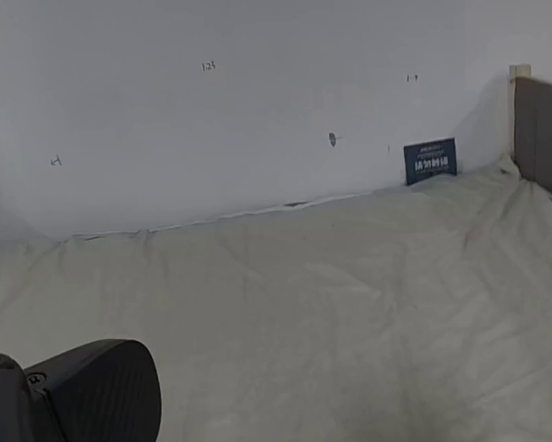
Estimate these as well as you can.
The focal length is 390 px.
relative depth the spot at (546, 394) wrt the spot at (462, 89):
-63.6cm.
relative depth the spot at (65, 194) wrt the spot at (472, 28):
36.5cm.
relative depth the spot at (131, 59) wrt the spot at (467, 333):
52.8cm.
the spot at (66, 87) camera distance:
116.1cm.
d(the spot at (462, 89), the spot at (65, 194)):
143.4cm.
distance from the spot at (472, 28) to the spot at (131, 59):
107.7cm.
